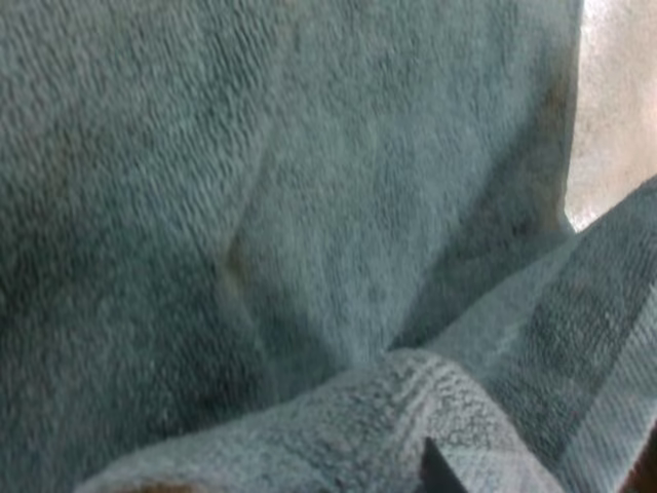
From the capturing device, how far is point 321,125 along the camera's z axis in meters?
0.171

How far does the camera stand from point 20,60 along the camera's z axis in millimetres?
121

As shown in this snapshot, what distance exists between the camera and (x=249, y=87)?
5.52 inches

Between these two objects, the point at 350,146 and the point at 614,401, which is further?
the point at 350,146

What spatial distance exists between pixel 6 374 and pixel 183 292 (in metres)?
0.031

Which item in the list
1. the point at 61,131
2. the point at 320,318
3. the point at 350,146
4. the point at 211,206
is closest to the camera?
the point at 61,131

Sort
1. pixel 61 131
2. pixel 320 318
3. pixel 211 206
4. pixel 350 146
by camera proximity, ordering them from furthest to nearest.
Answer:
pixel 350 146 → pixel 320 318 → pixel 211 206 → pixel 61 131

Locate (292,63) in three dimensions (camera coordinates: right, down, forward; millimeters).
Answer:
(-12, -45, 145)

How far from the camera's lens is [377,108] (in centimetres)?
17.0

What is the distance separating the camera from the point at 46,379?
99 mm

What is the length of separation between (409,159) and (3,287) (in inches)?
6.02

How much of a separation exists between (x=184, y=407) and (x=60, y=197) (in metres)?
0.046

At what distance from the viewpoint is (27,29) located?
0.398 feet

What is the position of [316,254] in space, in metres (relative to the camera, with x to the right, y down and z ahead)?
(-0.006, -0.001, 0.141)

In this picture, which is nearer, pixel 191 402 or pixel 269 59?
pixel 191 402

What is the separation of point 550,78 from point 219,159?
22.4 centimetres

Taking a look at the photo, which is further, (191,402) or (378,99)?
(378,99)

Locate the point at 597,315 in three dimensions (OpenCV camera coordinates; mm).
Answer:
(54, 12, 134)

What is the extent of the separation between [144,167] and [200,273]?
0.022 m

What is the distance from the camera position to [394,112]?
0.190 m

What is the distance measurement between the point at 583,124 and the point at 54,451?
31.3 cm

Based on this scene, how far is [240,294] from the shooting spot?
0.124m

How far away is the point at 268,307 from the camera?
0.132 m
